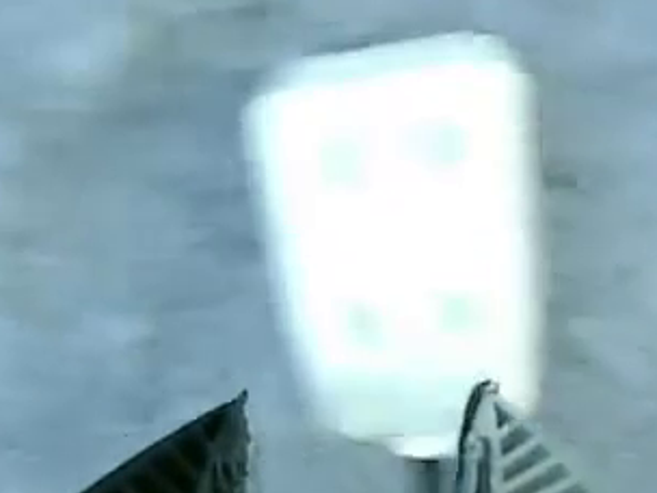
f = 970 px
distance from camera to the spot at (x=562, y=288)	0.158 metres
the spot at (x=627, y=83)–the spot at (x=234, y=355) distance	0.070 metres
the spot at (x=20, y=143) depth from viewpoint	0.127 metres
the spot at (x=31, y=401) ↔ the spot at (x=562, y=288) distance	0.086 metres
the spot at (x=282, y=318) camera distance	0.150 metres
